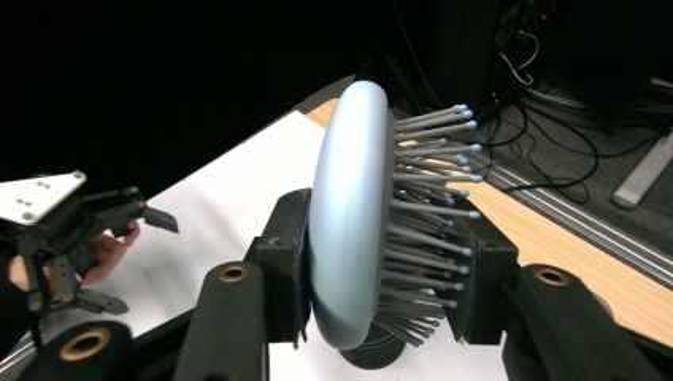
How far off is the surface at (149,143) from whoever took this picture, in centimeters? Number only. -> 107.5
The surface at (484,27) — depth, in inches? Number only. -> 47.3
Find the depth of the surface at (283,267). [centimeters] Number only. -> 7.2
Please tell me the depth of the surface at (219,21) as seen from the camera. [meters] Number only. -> 1.024
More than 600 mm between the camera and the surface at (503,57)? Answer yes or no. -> Yes.
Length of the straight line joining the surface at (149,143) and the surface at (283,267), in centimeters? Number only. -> 116.5
